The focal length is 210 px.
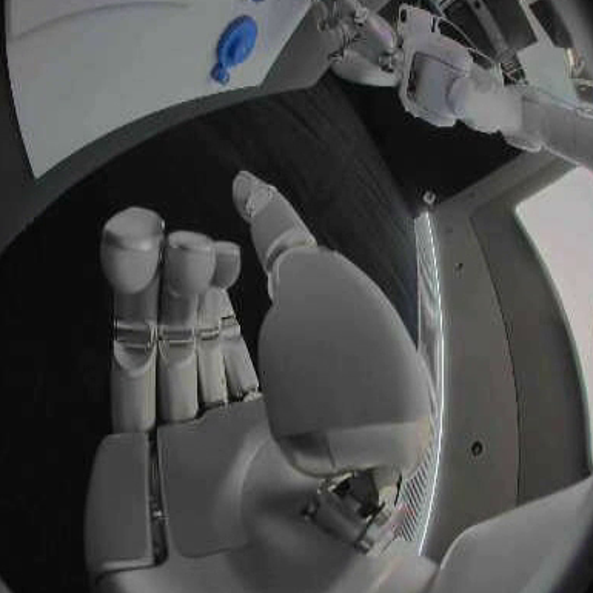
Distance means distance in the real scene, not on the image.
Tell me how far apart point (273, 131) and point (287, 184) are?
27.8 cm

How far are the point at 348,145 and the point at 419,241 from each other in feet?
5.665

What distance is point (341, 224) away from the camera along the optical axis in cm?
122.7

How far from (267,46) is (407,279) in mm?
2126

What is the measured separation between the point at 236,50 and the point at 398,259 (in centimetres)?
199.6

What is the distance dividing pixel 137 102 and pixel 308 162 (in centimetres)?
113.2

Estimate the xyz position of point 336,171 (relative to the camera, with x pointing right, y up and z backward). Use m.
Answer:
(0.299, 0.692, -1.347)

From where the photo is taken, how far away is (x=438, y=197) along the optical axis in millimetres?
2583

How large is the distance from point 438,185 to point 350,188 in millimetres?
2053

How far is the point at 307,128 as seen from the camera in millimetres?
1216

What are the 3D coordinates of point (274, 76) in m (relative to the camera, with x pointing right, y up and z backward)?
(-0.032, 0.389, -0.354)

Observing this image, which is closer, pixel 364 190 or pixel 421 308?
pixel 364 190

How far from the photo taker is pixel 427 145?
224.2cm

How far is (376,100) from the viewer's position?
221.1 centimetres

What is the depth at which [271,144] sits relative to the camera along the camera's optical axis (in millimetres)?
933

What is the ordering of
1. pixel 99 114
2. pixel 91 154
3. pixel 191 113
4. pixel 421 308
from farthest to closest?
pixel 421 308 > pixel 191 113 > pixel 91 154 > pixel 99 114

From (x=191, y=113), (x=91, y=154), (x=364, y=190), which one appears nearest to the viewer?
(x=91, y=154)

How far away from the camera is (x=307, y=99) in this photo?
53.03 inches

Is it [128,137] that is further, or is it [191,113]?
[191,113]

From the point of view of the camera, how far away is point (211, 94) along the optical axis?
0.786ft

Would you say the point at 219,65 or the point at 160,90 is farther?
the point at 219,65

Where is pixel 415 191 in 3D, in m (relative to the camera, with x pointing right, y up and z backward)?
(1.809, 1.196, -2.704)

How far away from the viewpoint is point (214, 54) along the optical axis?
0.166m
